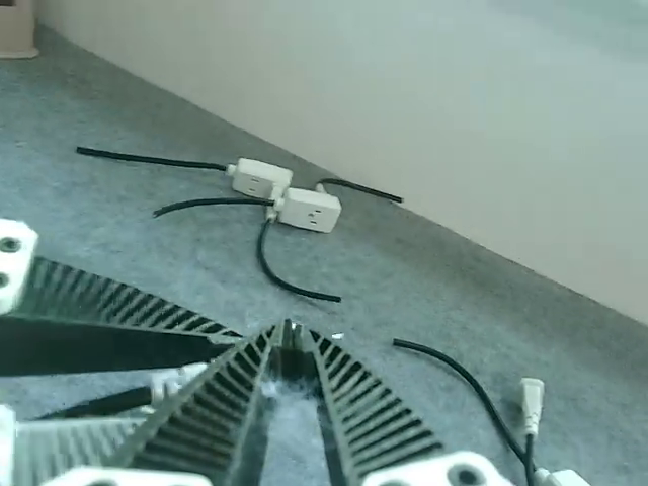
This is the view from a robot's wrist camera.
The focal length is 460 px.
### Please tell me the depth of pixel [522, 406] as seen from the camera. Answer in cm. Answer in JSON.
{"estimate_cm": 27}

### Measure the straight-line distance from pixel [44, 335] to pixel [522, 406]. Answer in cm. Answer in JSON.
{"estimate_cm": 25}

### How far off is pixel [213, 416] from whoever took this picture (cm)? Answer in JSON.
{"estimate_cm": 8}

